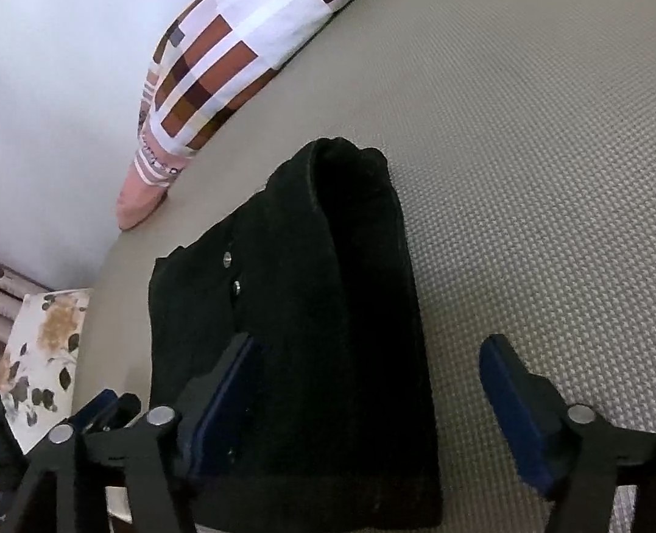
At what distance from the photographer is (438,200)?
0.595 ft

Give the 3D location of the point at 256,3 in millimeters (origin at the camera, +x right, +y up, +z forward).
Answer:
(-94, 306, 359)

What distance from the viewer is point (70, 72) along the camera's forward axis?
1.764ft

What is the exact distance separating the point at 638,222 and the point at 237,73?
426mm

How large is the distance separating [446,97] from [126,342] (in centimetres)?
49.6

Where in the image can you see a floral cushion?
(43, 351)

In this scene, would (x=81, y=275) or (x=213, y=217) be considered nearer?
(x=213, y=217)

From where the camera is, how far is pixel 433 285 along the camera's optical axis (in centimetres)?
16.6

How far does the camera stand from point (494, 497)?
11.2 centimetres

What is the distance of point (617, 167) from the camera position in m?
0.117

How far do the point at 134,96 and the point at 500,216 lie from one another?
718mm

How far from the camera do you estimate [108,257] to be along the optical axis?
810 mm

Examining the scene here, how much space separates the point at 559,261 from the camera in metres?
0.127

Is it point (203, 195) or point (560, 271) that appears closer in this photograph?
point (560, 271)

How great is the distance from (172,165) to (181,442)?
487mm

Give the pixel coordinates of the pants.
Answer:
(311, 345)

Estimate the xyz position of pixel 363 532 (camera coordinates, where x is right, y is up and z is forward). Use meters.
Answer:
(0.013, -0.124, 0.143)

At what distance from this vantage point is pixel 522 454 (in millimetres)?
71

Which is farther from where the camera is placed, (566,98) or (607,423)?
(566,98)
